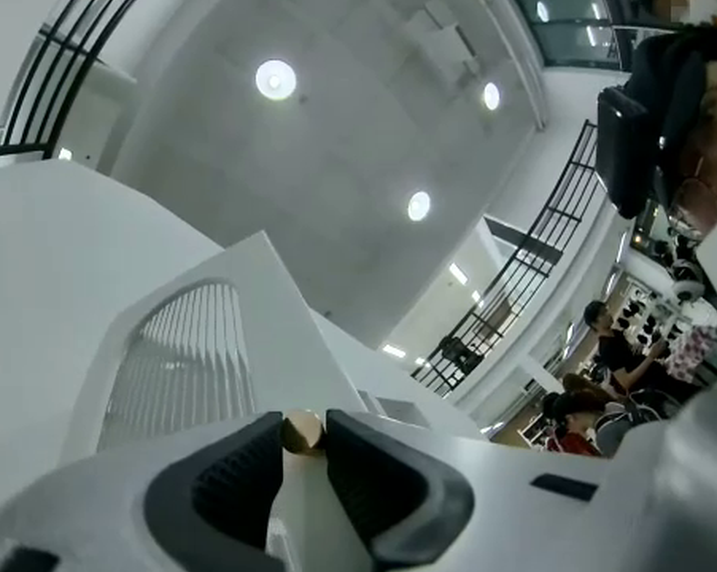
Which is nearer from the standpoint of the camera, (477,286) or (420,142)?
(420,142)

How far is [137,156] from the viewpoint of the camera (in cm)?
227.3

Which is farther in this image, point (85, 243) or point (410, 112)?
point (410, 112)

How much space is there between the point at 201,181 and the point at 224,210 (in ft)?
2.160

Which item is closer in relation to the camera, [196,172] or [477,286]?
[196,172]

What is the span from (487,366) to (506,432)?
276.9 centimetres

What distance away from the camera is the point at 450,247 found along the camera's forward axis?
5.795 meters

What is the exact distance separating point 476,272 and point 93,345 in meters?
7.566

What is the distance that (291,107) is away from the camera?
3.366 metres

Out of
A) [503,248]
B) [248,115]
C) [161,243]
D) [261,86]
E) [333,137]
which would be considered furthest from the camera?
[503,248]

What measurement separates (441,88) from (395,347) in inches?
243.32

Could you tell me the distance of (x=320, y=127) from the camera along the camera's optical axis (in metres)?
3.686

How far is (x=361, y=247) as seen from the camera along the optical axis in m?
5.064

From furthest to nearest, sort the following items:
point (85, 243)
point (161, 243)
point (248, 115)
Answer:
point (248, 115) > point (161, 243) > point (85, 243)

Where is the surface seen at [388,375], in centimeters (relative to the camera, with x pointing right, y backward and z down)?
(24.5, -179.0, 68.0)

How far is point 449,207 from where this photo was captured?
525.2cm

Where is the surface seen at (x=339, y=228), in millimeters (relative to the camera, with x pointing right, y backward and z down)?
(-358, -4715, -1157)

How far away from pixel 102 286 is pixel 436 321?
23.841 ft

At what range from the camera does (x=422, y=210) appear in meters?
4.858

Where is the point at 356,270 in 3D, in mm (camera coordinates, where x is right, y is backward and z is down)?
(-29, -5297, -333)

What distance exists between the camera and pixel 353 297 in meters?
5.592

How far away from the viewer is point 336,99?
3.504 m

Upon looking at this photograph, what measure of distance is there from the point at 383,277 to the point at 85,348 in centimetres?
538.0
